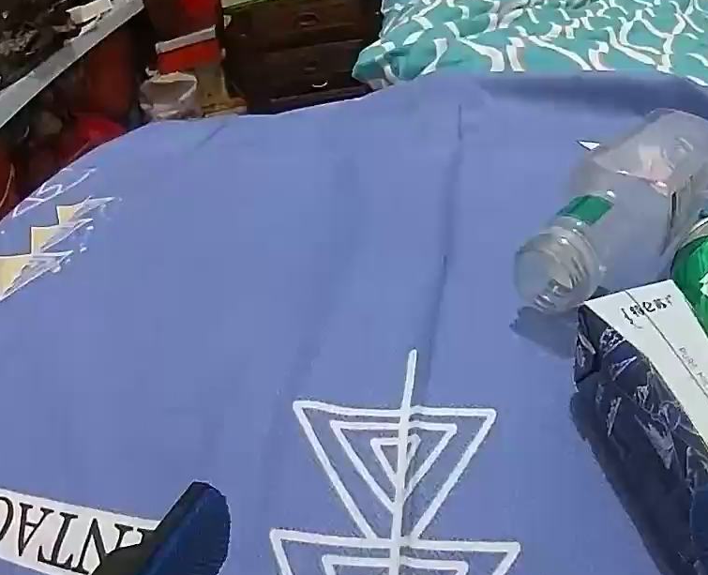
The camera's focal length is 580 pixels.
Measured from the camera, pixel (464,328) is 27.9 cm away.
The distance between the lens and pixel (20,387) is 30.0 cm.
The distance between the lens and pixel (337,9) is 163.7 cm.
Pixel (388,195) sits 39.3 cm from the camera.
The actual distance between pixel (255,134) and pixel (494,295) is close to 32.7 cm.
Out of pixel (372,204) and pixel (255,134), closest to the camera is pixel (372,204).
